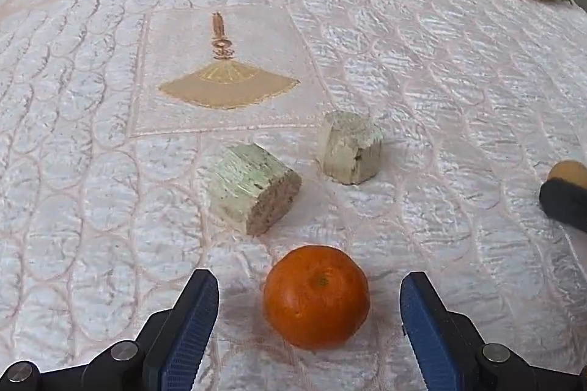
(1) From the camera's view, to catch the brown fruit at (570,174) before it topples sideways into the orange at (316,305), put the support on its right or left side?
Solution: Left
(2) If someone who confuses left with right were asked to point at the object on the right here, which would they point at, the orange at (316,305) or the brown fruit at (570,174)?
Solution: The orange
